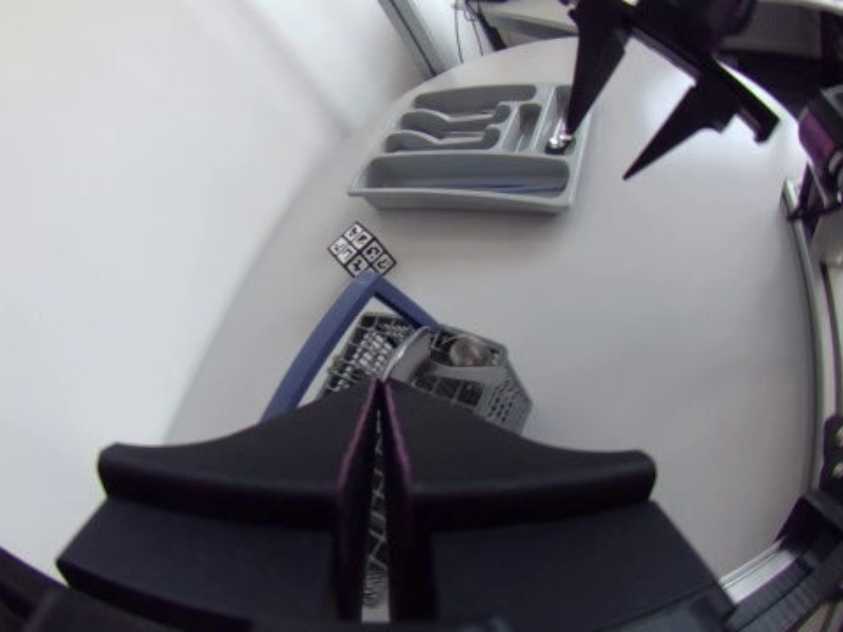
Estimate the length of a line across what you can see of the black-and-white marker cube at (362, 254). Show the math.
Physical size: about 5.7 cm
Endpoints: (346, 271), (376, 241)
Size in the image = sqrt((376 - 346)^2 + (271 - 241)^2) = 42 px
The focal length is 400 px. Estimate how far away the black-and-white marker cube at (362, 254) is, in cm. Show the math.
Depth = focal length * physical size / size in the image = 400 * 5.7 / 42 = 54.3 cm
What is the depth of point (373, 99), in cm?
106.7
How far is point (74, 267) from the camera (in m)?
0.52
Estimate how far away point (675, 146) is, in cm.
17.1
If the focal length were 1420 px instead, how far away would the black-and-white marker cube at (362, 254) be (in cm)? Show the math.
Depth = focal length * physical size / size in the image = 1420 * 5.7 / 42 = 192.7 cm
